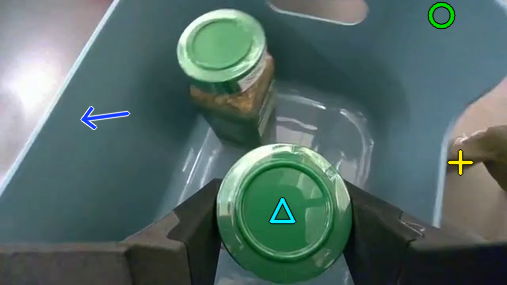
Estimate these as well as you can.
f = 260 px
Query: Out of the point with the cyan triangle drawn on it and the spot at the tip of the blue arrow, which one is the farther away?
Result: The spot at the tip of the blue arrow.
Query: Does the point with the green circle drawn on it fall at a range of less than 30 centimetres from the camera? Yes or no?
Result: Yes.
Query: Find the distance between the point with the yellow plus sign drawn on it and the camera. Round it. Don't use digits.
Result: Twenty centimetres.
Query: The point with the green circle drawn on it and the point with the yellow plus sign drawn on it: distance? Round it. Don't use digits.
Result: Thirteen centimetres.
